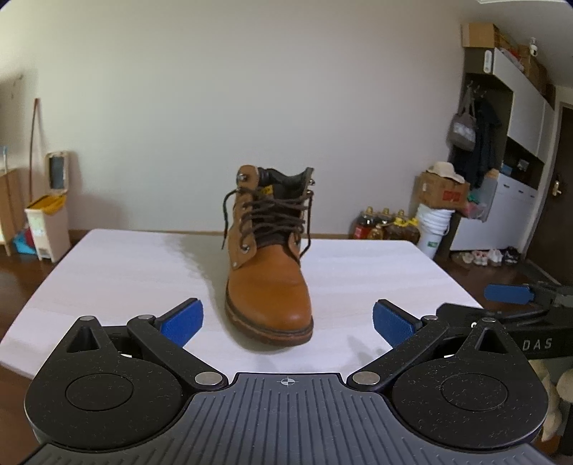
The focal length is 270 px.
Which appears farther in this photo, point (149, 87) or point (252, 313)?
point (149, 87)

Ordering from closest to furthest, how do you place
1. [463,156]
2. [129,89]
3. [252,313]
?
[252,313] < [129,89] < [463,156]

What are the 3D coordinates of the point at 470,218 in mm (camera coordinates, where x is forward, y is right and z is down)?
(1951, 1591, -158)

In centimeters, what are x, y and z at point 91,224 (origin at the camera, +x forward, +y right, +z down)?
(159.5, -144.0, -8.6)

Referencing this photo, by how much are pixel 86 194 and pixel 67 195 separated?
0.178 m

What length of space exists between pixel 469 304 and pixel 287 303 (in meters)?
0.384

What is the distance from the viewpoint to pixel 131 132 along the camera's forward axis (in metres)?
1.411

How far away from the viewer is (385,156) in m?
1.887

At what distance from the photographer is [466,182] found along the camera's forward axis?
5.957 ft

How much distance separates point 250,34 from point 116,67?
34.36 inches

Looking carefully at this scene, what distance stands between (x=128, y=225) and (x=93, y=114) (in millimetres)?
826

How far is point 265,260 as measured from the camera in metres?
0.370

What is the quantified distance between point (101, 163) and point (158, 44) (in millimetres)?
862

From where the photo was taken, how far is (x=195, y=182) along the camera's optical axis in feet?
5.492

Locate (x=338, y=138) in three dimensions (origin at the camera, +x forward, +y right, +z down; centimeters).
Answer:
(175.2, 35.1, -67.4)

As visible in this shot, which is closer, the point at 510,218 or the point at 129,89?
the point at 129,89

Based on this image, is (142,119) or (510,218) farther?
(510,218)

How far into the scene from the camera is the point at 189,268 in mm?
457

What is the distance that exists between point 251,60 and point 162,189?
101.3 centimetres

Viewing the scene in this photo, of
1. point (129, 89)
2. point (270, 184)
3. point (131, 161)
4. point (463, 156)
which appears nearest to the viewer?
point (270, 184)

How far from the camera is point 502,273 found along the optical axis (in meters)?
2.035

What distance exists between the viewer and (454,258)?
2.100m

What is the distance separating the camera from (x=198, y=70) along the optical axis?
4.414ft
